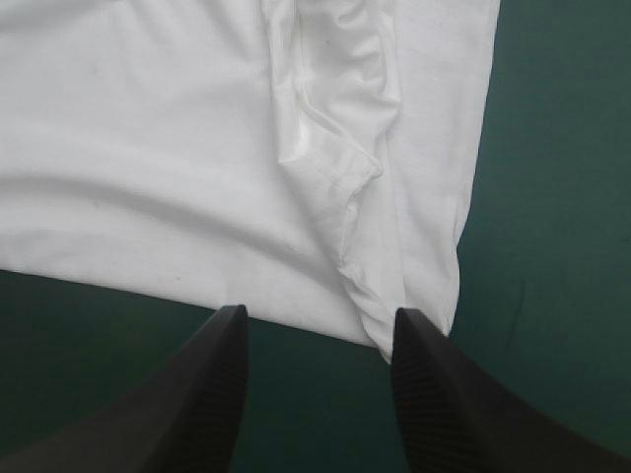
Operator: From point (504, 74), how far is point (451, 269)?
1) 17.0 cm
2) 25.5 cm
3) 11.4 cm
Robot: 3
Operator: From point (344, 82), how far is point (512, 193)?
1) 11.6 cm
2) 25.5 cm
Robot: 1
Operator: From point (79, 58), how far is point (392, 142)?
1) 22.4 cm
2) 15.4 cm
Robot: 1
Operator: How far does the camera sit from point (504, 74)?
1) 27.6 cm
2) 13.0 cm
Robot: 1
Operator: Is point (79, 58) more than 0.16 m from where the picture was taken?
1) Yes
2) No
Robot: 1
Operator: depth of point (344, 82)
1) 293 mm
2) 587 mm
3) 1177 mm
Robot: 1
